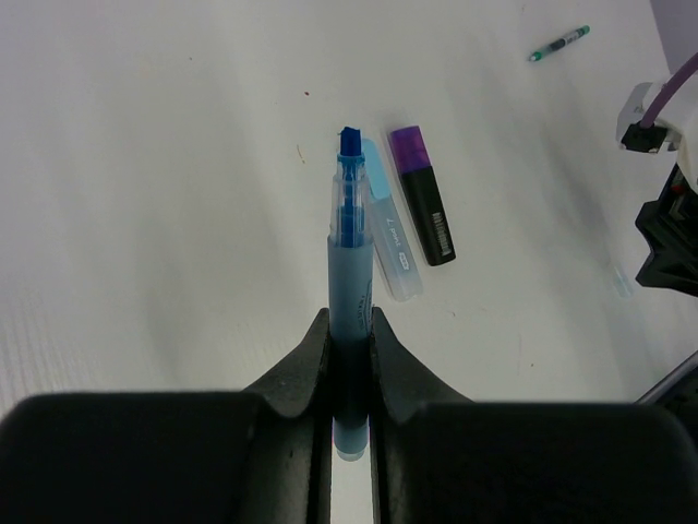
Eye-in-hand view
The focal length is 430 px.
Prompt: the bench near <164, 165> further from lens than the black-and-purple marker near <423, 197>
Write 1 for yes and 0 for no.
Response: 0

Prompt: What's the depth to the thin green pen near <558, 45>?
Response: 44.3 centimeters

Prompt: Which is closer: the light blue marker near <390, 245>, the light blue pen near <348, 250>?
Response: The light blue pen

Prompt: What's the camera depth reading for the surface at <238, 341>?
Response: 25.1 centimeters

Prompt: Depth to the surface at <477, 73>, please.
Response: 38.3 centimeters

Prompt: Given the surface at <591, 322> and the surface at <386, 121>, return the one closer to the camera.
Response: The surface at <386, 121>

